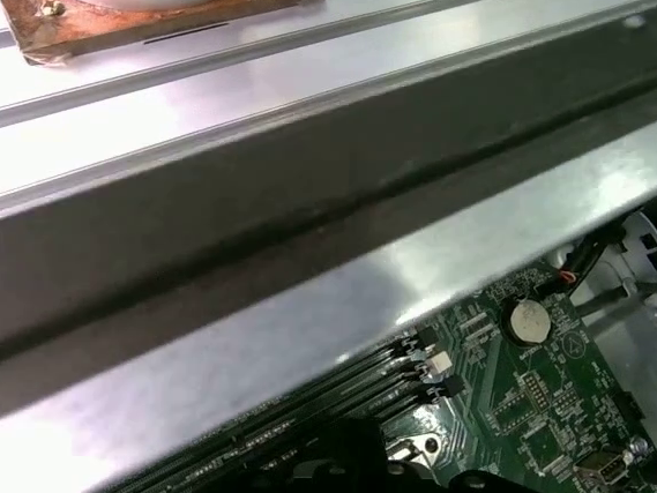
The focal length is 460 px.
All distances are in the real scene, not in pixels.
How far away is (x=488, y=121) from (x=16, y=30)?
0.242 m

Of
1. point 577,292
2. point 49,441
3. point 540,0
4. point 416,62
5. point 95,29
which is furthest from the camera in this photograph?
point 540,0

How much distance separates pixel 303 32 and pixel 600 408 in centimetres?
23.9

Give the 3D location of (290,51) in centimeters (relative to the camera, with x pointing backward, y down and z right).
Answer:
(-24.5, -10.4, -2.0)

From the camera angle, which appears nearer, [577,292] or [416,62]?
[577,292]

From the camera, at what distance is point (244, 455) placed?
0.539 ft

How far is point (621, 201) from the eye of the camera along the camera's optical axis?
0.044 meters

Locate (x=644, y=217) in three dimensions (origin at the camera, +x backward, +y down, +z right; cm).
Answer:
(-23.7, -1.5, 16.5)

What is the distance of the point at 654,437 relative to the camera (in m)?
0.220

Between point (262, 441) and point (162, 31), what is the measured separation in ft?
0.655

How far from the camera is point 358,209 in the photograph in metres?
0.037

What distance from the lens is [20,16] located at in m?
0.209

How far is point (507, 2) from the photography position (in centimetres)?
29.3

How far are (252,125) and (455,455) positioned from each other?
6.93 inches

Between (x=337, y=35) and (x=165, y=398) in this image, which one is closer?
(x=165, y=398)

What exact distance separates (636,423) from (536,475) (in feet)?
0.190

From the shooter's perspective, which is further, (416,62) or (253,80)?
(416,62)

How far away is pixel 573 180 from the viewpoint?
0.141 feet

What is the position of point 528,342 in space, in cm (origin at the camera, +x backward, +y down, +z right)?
(-20.0, 4.2, 8.8)

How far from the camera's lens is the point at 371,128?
3.7cm

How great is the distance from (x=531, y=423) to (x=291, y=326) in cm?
19.8

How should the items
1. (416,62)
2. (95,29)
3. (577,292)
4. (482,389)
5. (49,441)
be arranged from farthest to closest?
(416,62), (577,292), (95,29), (482,389), (49,441)

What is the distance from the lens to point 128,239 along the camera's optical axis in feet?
0.100
